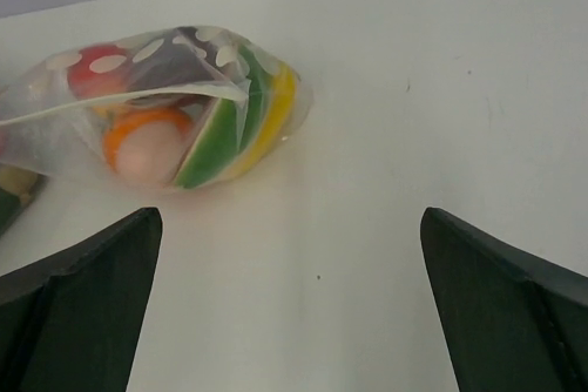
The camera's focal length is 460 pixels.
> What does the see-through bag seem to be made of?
It seems to be made of thin, clear plastic.
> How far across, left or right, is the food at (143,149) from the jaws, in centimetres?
Left: 11 centimetres
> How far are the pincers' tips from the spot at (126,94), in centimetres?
~24 centimetres
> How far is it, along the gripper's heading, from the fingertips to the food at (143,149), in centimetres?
~15 centimetres
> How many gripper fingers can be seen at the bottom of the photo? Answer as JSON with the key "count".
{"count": 2}
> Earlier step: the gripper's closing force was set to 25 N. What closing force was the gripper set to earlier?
25 N
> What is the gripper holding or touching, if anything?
The gripper isn't holding anything; its fingers are open with nothing between them but the bare white surface beyond.
